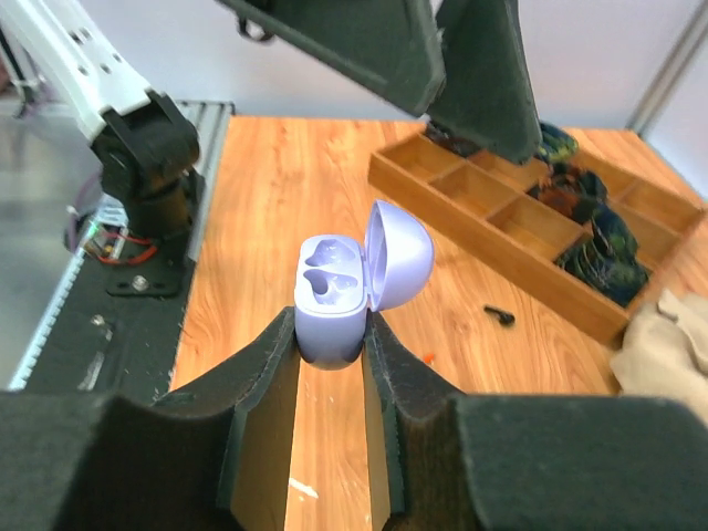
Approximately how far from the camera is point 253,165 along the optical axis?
603 mm

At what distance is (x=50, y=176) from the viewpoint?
0.55 meters

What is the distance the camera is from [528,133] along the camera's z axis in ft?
0.53

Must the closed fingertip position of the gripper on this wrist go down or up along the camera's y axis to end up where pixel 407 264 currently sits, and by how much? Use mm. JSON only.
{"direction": "up", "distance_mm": 19}

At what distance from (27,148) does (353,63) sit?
64.9 cm

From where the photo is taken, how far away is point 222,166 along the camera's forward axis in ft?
1.95

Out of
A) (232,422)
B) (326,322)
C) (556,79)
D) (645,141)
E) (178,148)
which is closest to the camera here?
(232,422)

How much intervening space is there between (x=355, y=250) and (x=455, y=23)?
0.389 ft

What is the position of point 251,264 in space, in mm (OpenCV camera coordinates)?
(-109, 2, 475)

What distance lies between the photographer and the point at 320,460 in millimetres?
338

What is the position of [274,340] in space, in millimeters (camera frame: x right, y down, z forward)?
(-19, 20, 111)

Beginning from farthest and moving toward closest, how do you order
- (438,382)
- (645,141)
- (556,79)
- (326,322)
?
(645,141) > (556,79) > (326,322) > (438,382)

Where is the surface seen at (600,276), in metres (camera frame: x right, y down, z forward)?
(0.249, 0.013, 0.427)

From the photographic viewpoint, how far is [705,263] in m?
0.54

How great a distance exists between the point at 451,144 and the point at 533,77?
0.900ft

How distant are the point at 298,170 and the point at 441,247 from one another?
0.23m

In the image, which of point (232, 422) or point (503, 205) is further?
point (503, 205)

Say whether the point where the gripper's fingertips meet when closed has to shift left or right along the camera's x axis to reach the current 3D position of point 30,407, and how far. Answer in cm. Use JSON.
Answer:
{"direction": "left", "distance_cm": 1.9}

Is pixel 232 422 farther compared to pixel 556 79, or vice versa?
pixel 556 79

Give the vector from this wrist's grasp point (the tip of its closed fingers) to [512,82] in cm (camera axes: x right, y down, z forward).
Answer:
(6.9, -9.0, 1.7)

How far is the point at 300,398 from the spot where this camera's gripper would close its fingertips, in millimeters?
247

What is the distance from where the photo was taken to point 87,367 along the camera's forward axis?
1.218 feet

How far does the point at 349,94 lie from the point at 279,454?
0.70 meters

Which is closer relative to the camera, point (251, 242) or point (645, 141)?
point (251, 242)

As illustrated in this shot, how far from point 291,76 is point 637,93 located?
1.984 feet

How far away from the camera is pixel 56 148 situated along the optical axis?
590 millimetres

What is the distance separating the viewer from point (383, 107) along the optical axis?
734 millimetres
